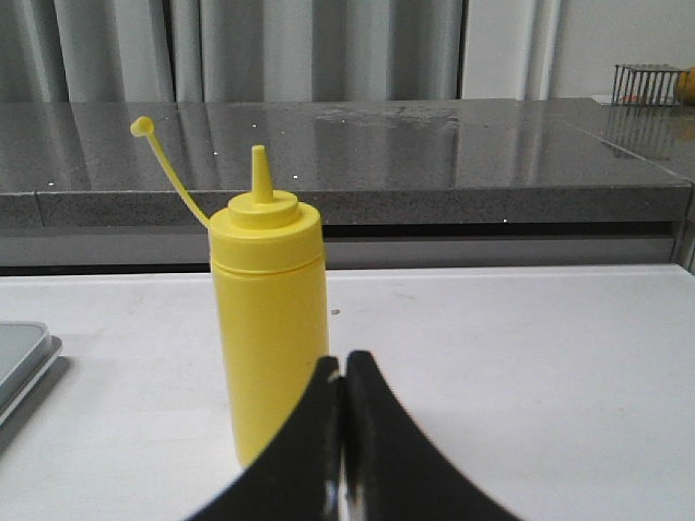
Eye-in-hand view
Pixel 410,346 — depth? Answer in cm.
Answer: Estimated at 45.0 cm.
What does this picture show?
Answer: It shows a yellow squeeze bottle on a white surface in front of a dark, glossy counter, with a dark gripper in the foreground.
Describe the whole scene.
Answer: A yellow squeeze bottle with a pointed nozzle and an attached cap stands on a white surface, with dark gripper fingers reaching in from the bottom. Behind it is a dark, shiny countertop, with pale curtains or panels at the back. Part of a grey object is at the left edge, and a dark wire rack with something yellow-orange beside it is at the upper right.
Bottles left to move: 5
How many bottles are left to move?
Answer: There are 5 bottles left to move.
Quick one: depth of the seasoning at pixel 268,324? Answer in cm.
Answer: About 28.1 cm.
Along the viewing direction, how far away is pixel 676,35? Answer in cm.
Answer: Roughly 105.3 cm.
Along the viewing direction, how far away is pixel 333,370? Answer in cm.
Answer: About 10.7 cm from the camera.
